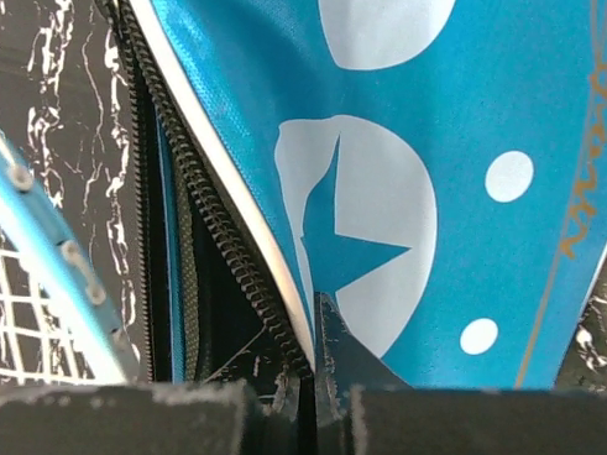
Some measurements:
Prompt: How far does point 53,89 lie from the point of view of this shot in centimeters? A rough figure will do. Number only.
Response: 42

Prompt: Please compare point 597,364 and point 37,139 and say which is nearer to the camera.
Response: point 597,364

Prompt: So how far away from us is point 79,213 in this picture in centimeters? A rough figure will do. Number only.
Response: 41

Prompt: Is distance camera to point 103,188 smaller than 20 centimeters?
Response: nope

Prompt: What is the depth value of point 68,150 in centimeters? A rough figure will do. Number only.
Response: 42

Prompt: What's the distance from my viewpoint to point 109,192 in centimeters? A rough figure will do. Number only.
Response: 39

